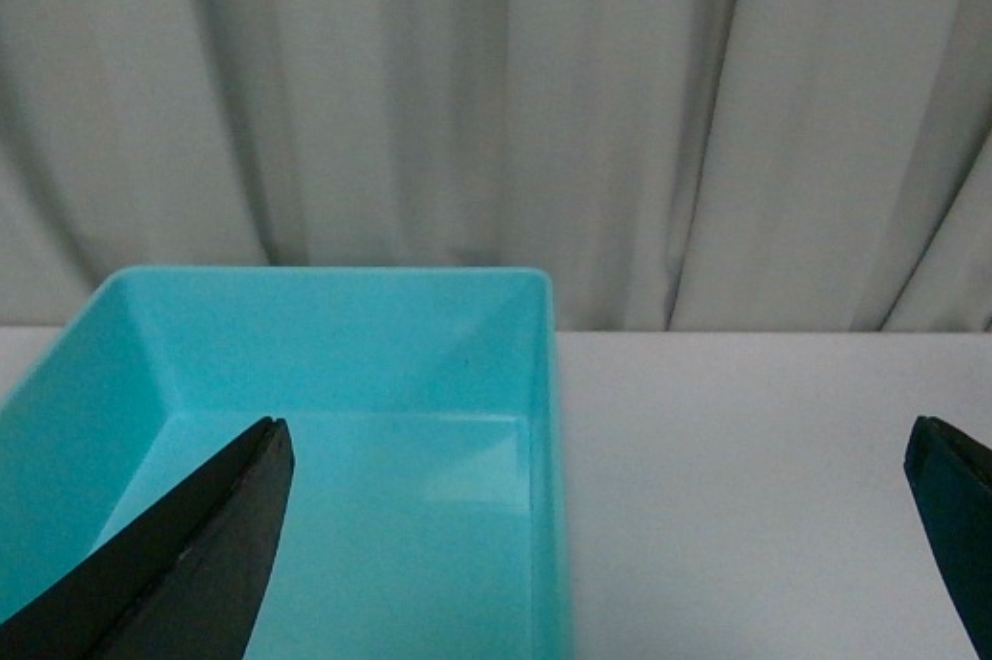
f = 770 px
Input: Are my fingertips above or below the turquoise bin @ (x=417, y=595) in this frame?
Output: Above
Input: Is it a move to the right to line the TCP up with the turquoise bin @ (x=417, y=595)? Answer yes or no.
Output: No
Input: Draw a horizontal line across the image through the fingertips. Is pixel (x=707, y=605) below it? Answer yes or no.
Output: Yes
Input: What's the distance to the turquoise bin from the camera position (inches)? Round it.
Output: About 14 inches
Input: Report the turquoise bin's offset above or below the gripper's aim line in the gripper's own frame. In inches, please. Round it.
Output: 10 inches down
